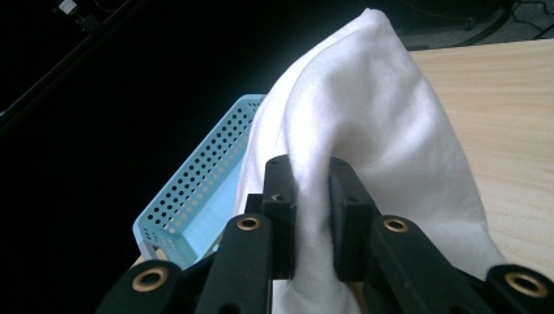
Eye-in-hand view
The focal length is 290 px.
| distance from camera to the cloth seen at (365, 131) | 11.1 cm |
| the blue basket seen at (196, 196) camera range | 51.1 cm |
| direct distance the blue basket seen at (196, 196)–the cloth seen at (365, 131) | 44.6 cm |
